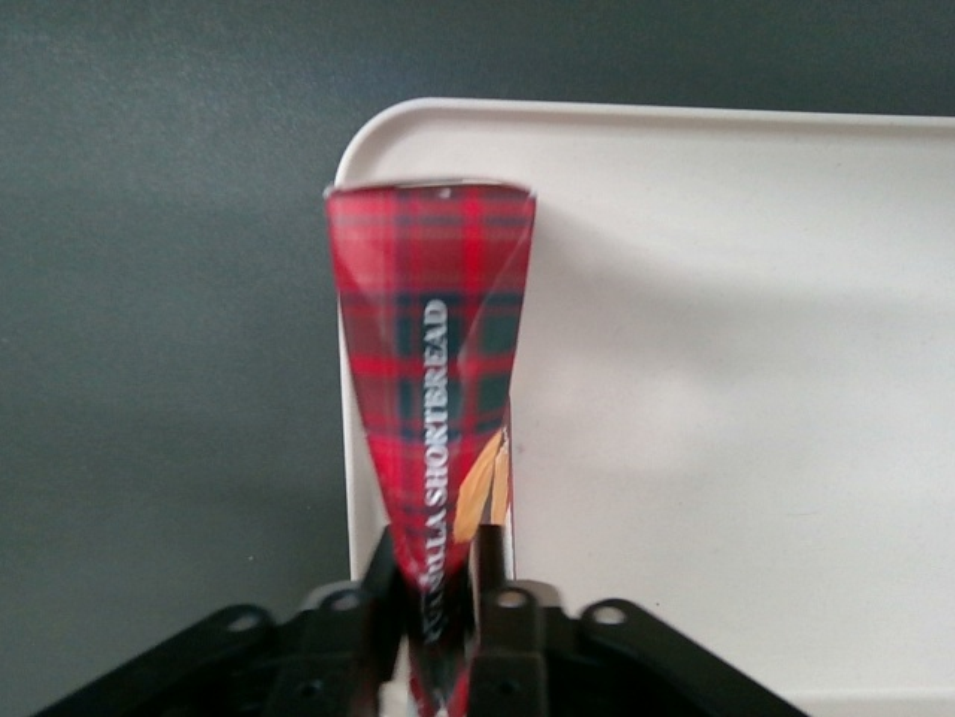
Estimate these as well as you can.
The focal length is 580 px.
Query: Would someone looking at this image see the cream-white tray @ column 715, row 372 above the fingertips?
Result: Yes.
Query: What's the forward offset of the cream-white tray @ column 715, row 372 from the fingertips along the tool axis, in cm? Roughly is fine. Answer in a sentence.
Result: The forward offset of the cream-white tray @ column 715, row 372 from the gripper's fingertips along the gripper's axis is 8 centimeters.
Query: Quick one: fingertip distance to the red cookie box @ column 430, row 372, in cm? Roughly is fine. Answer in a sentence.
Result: The distance from the fingertips to the red cookie box @ column 430, row 372 is 8 centimeters.
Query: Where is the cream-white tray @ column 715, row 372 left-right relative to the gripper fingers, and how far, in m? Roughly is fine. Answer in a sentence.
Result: The lateral move that lines the hand up with the cream-white tray @ column 715, row 372 is 0.11 meters right.
